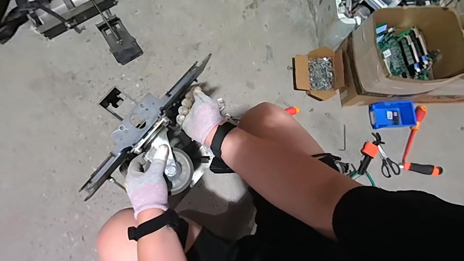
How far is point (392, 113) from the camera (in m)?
0.900
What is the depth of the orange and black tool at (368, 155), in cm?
92.2
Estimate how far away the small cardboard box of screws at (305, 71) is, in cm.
94.3
